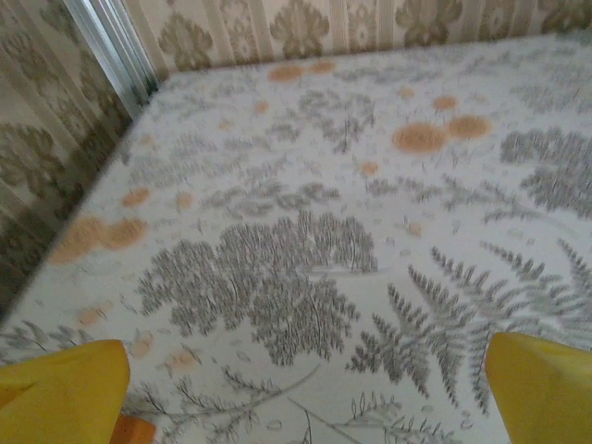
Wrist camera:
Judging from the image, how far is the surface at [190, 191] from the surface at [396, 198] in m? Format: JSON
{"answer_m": 0.163}
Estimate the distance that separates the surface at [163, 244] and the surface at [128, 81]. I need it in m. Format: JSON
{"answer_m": 0.297}
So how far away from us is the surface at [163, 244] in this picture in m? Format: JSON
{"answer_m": 0.260}
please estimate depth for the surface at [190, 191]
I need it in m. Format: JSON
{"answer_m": 0.294}
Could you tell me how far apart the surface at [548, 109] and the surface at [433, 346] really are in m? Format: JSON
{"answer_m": 0.230}
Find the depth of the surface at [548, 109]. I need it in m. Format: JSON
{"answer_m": 0.288}
